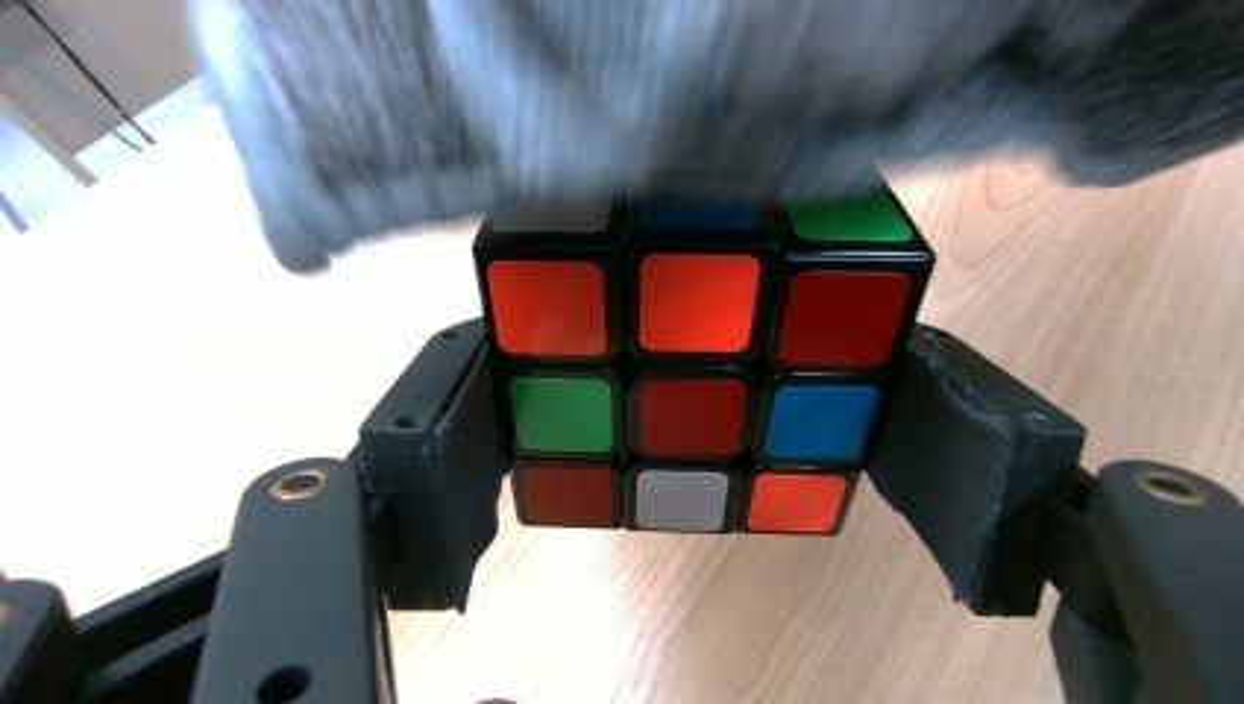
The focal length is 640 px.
- Looking at the picture, what's the actual width of the multicoloured plastic puzzle cube?
- 5.5 centimeters.
- What's the camera's distance to the multicoloured plastic puzzle cube?
- 8.8 centimeters.
